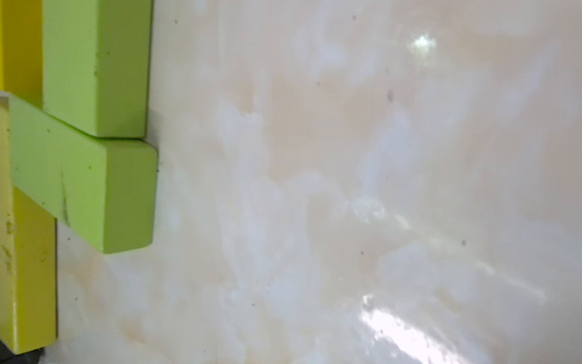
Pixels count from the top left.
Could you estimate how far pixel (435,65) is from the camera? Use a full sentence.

Looking through the camera, pixel (435,65) is about 8cm away.

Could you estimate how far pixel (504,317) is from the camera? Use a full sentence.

Looking through the camera, pixel (504,317) is about 7cm away.

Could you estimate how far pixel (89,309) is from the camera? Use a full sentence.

Looking through the camera, pixel (89,309) is about 19cm away.

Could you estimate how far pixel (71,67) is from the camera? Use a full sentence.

Looking through the camera, pixel (71,67) is about 15cm away.

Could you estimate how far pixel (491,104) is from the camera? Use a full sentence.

Looking through the camera, pixel (491,104) is about 8cm away.

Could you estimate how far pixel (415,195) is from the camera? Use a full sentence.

Looking through the camera, pixel (415,195) is about 9cm away.

